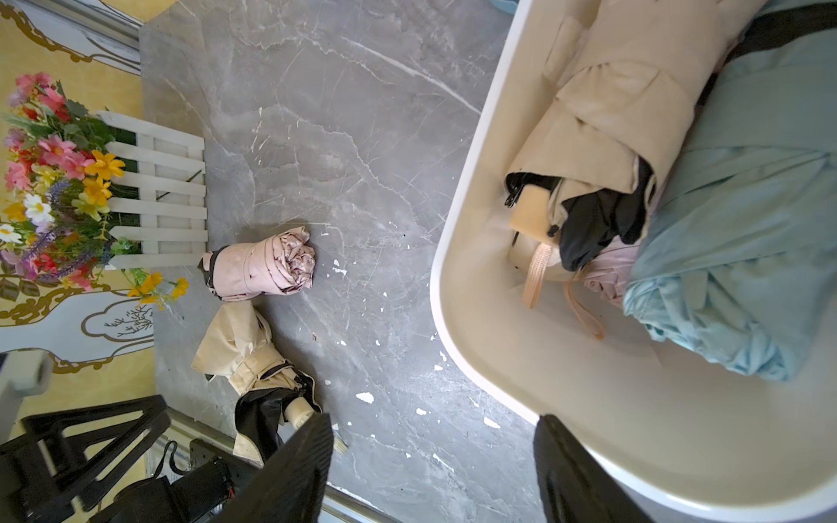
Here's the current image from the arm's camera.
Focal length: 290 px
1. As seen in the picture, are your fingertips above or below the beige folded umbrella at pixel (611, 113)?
In the picture, the fingertips are below the beige folded umbrella at pixel (611, 113).
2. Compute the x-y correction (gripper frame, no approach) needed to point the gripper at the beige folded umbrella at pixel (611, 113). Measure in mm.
Move the gripper 84 millimetres right and 85 millimetres up.
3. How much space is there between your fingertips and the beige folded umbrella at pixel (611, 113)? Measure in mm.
Approximately 148 millimetres.
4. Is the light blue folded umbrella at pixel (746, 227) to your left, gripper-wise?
no
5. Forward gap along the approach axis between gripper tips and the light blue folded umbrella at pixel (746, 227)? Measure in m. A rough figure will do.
I'd say 0.05 metres.
